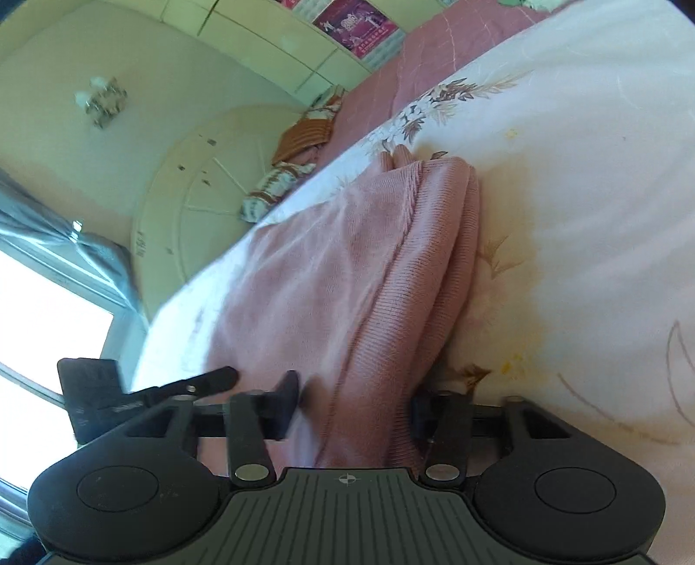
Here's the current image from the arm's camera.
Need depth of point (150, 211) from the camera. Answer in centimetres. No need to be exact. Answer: roughly 127 cm
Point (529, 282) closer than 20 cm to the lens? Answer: yes
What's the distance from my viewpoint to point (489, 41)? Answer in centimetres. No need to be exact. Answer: roughly 66 cm
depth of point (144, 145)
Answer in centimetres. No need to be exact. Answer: roughly 134 cm
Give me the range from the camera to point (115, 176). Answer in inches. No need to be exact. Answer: roughly 48 in
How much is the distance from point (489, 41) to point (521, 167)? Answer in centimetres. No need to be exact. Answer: roughly 93 cm
